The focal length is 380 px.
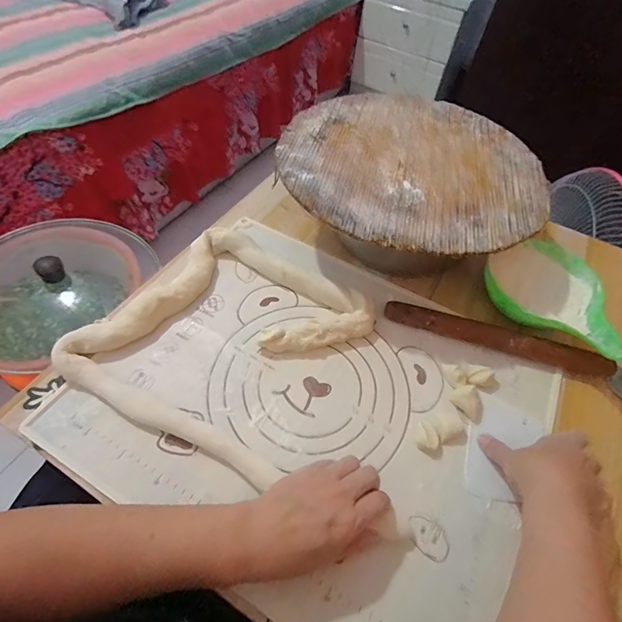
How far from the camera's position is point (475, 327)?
1.580 feet

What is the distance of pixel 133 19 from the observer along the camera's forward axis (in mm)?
1099

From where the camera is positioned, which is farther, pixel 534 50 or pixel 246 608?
pixel 534 50

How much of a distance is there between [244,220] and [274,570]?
47.5cm

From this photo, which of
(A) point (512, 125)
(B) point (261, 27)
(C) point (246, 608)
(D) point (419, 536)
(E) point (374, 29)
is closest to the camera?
(C) point (246, 608)

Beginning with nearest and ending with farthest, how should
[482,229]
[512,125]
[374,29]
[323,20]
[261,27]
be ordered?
[482,229] < [512,125] < [261,27] < [323,20] < [374,29]

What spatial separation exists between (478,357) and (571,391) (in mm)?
118

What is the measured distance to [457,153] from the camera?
0.53 meters

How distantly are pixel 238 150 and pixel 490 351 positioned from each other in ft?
4.17

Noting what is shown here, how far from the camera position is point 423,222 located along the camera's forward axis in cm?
43.8

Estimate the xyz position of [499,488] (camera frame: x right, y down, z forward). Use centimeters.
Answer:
(19.5, 18.4, 39.2)

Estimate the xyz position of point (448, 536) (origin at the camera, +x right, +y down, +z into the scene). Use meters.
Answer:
(0.132, 0.217, 0.363)

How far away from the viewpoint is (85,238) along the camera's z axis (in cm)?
74.7

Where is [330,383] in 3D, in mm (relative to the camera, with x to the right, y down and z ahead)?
(23, 87, 450)

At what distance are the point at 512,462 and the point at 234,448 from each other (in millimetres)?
264

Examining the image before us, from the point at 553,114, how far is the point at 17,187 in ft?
4.01

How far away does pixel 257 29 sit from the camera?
120.5cm

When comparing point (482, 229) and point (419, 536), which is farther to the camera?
point (482, 229)

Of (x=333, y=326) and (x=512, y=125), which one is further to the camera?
(x=512, y=125)

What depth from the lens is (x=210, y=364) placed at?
1.493 feet

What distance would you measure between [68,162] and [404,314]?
86.2 cm

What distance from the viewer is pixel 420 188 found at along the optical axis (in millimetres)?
478

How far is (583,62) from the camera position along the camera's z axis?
815 mm
